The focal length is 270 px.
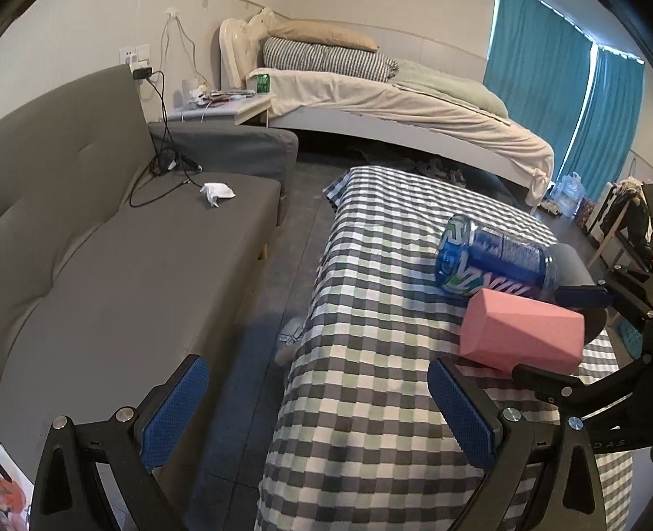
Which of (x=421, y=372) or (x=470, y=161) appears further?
(x=470, y=161)

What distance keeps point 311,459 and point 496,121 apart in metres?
1.76

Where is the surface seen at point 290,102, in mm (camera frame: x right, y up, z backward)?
(-193, 915, -1287)

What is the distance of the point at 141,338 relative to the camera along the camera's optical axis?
361 mm

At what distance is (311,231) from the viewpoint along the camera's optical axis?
1.06 meters

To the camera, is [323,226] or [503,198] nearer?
[323,226]

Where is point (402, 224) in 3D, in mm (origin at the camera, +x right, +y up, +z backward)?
(84, 46, -286)

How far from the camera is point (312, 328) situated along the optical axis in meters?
0.19

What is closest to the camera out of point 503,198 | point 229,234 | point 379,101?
point 229,234

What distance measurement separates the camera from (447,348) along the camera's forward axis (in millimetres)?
179

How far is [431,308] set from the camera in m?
0.21

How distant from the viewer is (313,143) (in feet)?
5.96

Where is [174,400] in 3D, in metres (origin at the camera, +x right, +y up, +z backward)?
(-0.052, -0.046, -0.072)

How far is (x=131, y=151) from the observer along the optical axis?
62.6 cm

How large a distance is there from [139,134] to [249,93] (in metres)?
0.67

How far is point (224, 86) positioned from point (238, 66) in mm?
153

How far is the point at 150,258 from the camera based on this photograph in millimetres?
486

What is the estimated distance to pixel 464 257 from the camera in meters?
0.18

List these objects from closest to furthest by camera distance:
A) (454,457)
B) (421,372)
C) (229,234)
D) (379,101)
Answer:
(454,457) → (421,372) → (229,234) → (379,101)

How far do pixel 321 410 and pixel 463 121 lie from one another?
160.2 centimetres

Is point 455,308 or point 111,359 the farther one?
point 111,359

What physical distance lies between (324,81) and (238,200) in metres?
1.04

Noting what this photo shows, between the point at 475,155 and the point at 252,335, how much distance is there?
1.50 metres
